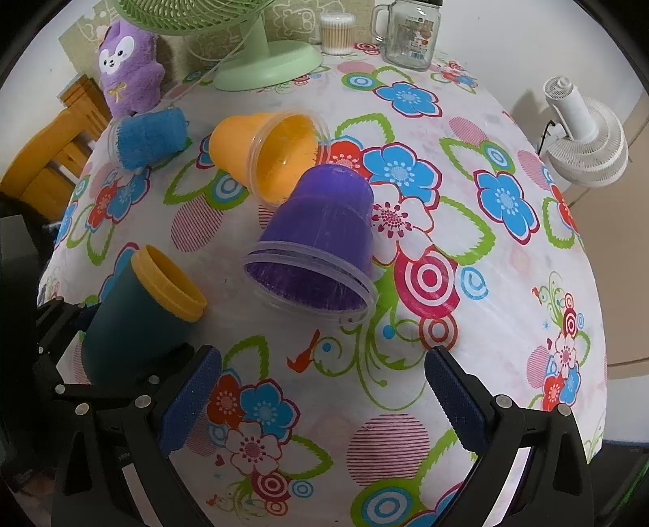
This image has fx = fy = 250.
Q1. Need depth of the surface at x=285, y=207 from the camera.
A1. Roughly 12.9 centimeters from the viewpoint.

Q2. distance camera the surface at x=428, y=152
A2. The depth is 20.7 centimeters.

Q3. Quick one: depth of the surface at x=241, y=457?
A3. 13.6 centimeters.

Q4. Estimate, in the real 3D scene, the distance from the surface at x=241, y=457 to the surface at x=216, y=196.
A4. Around 21.3 centimeters, point to point.

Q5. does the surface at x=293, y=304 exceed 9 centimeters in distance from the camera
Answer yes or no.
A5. yes

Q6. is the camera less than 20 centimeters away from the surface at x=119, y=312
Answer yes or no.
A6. yes

